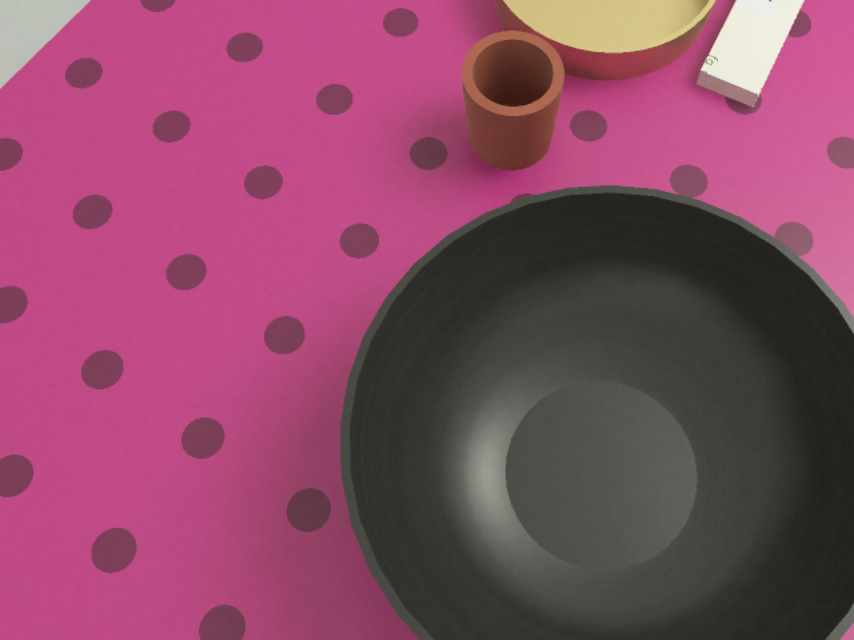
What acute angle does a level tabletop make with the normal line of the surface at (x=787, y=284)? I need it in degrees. 12
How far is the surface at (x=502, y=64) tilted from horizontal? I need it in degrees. 87
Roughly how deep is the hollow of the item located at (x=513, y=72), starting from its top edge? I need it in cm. 4
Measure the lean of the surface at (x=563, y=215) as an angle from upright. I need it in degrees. 12
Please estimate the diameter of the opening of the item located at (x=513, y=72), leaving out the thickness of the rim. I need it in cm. 3
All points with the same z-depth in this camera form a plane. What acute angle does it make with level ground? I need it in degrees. 22
